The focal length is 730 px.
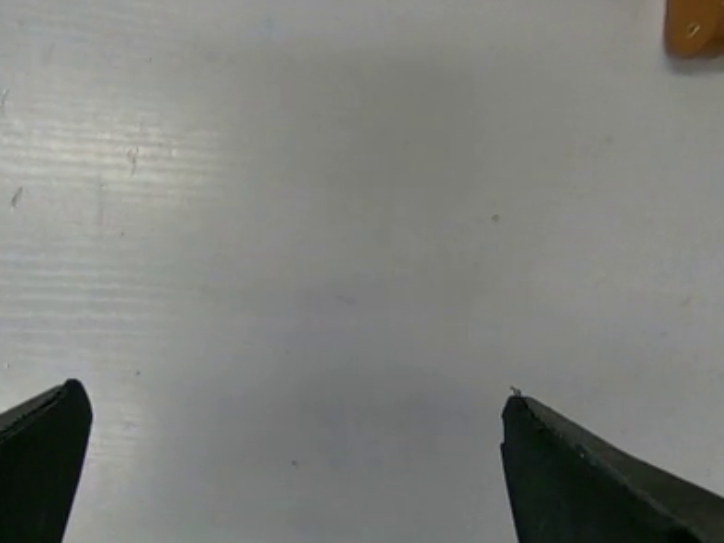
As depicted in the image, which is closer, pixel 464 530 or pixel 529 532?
pixel 529 532

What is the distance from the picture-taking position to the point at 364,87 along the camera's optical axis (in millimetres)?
318

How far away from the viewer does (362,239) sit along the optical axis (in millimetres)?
321

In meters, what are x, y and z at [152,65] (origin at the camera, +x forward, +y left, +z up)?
(0.300, 0.087, 0.085)

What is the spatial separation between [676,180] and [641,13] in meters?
0.077

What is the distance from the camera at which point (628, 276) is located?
1.136ft

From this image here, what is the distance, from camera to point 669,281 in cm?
35.0

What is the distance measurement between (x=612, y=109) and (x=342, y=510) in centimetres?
22.1

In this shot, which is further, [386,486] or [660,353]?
[660,353]

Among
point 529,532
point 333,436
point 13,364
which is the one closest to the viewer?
point 529,532

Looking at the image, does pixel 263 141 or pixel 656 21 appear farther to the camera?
pixel 656 21

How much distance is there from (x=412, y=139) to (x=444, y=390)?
4.47 inches

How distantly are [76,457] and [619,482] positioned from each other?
103mm

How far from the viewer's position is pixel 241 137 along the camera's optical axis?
30.9 cm

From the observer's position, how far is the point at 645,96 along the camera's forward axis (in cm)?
34.3

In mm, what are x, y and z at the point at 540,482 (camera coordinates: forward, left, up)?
(124, -31, -37)

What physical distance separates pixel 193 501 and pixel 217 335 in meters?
0.075

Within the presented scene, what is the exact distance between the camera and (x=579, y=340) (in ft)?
1.126

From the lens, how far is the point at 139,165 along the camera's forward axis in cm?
30.1

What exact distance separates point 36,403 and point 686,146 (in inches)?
12.45

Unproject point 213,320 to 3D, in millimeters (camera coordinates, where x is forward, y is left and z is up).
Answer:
(310, 64, -21)

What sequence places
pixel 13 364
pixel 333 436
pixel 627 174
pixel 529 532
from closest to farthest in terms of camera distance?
1. pixel 529 532
2. pixel 13 364
3. pixel 333 436
4. pixel 627 174

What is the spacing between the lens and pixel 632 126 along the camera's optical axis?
343mm
